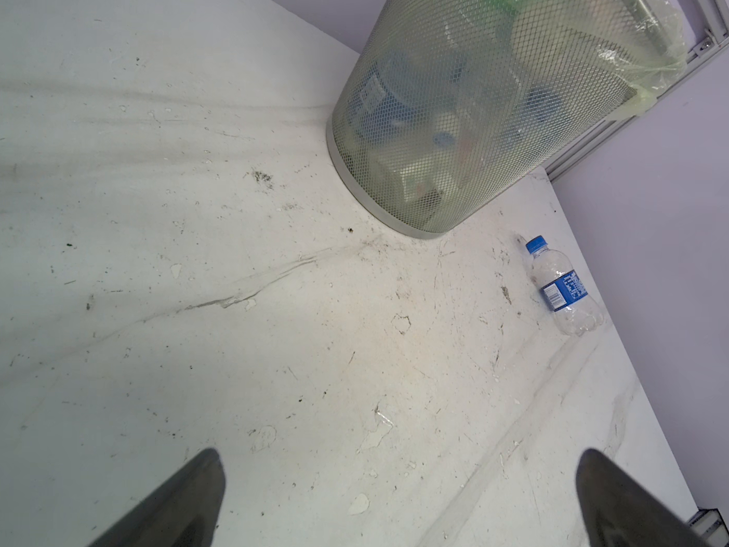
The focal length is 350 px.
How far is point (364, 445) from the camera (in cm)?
28.1
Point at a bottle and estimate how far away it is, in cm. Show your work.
Location: (553, 274)
Opposite edges: (544, 296), (576, 275)
Apparent size = √((576 − 544)² + (296 − 275)²) = 38 px
Actual size ≈ 5.6 cm
Depth = focal length × actual size ÷ apparent size = 350 × 5.6 ÷ 38 = 51.6 cm
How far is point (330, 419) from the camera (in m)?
0.275
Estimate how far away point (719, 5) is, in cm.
60.8
